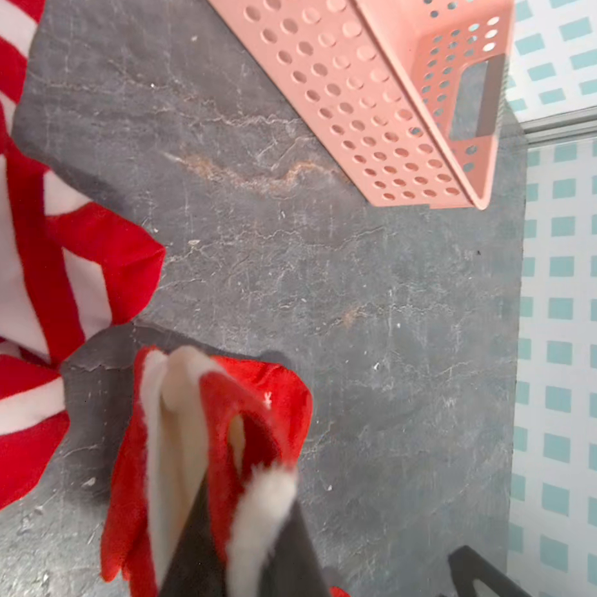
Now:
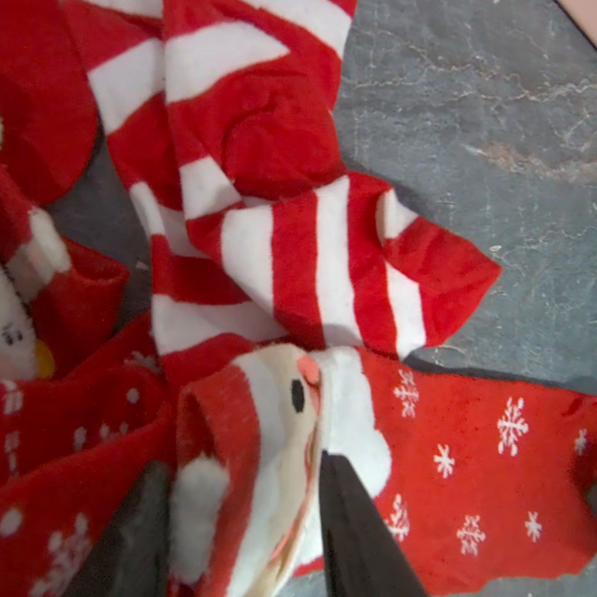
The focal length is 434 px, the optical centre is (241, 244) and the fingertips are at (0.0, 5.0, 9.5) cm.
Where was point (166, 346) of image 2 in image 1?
out of view
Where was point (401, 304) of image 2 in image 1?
[80, 282]
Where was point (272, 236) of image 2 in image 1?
out of view
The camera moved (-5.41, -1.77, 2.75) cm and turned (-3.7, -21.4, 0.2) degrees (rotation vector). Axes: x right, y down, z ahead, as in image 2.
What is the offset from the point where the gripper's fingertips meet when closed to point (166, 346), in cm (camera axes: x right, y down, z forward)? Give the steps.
In image 1: out of view, so can't triangulate
Estimated depth: about 10.9 cm
Right of the camera: about -1.9 cm
Down from the camera: about 2.4 cm
Offset = (right, down, depth) - fingertips = (-1.9, 2.4, 10.9) - (0.0, 5.0, 9.5) = (-1.9, -2.6, 1.4) cm
Between the fingers? no
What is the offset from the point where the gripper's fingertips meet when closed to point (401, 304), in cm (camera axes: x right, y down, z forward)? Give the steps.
In image 1: (80, 282)
Lens distortion: small
Corrected for the turn = (80, 282) rotated by (3.7, 21.4, -0.2) degrees = (249, 252)
Parallax in x = 249 - 401 = -152 px
Pixels from centre = 249 - 241 = 8 px
Depth = (focal length * move right - pixels from centre * move ahead) / parallax = (434 * (-5.41) - 8 * 2.75) / (-152) = (-2347.94 - 22) / (-152) = -2369.94 / (-152) = 15.6 cm
Right of the camera: about 5.7 cm
Down from the camera: about 2.0 cm
Offset = (right, down, depth) - fingertips = (5.7, 2.0, 15.6) - (0.0, 5.0, 9.5) = (5.7, -3.0, 6.1) cm
Between the fingers? no
